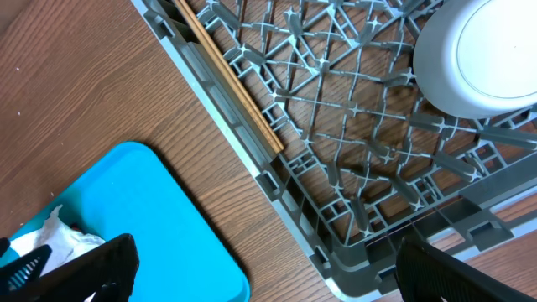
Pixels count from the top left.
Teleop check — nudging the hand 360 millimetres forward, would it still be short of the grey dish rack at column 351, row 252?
No.

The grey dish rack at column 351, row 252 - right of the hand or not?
Yes.

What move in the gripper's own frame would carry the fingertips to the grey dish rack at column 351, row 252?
Right 103 millimetres; down 181 millimetres; forward 178 millimetres.

